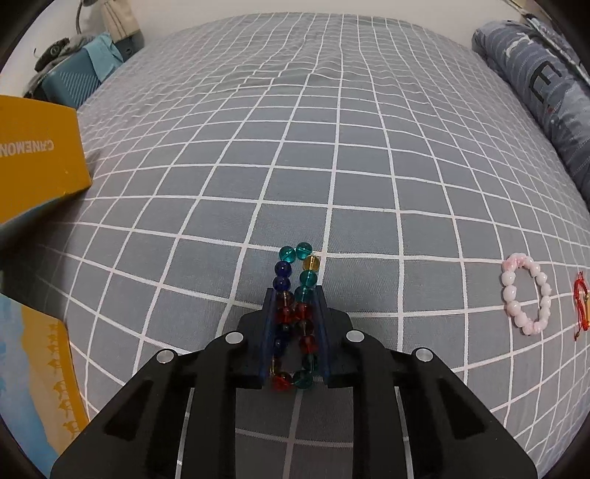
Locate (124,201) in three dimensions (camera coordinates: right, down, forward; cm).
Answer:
(-16.0, -3.8, 16.9)

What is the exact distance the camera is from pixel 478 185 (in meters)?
0.164

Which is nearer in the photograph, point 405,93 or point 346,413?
point 346,413

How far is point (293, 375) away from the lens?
9.9 cm

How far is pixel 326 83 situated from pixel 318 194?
0.740 ft

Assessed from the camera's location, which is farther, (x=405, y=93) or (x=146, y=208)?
(x=405, y=93)

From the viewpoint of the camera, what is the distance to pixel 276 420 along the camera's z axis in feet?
0.288

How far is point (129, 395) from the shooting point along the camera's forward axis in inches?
1.63

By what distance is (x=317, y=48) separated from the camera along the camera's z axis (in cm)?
36.8

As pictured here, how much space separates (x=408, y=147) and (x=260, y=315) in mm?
205

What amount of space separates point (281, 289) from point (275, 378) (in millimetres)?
47

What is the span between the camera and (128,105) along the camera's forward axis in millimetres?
318

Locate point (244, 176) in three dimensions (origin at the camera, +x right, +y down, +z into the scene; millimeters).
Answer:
(-39, -53, 174)

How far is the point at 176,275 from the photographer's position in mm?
131

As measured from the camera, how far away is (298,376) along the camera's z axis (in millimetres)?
97

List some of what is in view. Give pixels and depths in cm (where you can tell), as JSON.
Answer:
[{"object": "bed", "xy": [331, 147], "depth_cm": 18.9}, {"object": "multicolour bead bracelet", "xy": [295, 317]}, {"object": "pink bracelet", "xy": [525, 295]}]

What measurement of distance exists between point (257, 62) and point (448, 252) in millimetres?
448

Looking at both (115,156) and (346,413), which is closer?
(346,413)
